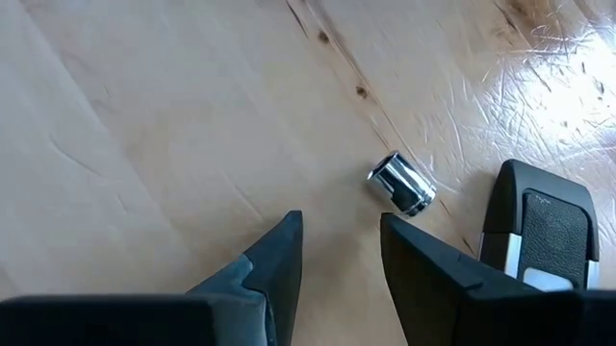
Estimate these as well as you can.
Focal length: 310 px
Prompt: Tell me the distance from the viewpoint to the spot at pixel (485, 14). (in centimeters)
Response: 14.7 centimeters

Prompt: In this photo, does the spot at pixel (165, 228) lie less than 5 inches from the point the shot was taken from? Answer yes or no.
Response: Yes

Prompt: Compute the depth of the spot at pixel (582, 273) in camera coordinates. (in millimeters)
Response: 117 millimeters

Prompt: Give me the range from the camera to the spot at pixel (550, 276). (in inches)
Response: 4.5 inches

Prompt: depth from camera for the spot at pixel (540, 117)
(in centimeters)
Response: 14.4 centimeters

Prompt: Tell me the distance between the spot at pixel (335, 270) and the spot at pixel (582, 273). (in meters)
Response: 0.095 meters

